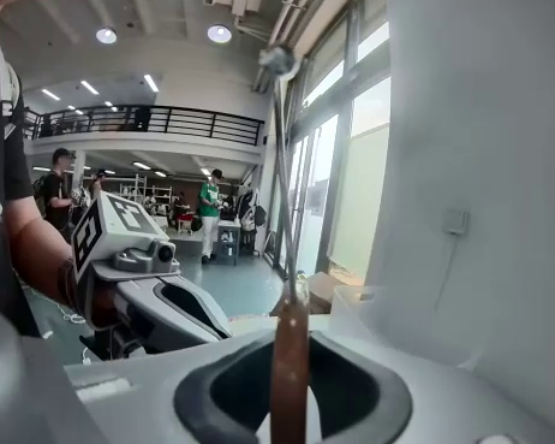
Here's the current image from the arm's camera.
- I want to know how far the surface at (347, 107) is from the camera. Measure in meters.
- 1.75 metres
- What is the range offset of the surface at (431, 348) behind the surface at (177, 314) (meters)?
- 0.33 metres
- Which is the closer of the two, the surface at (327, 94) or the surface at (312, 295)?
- The surface at (312, 295)
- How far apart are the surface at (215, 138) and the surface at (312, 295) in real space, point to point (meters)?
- 5.17 metres
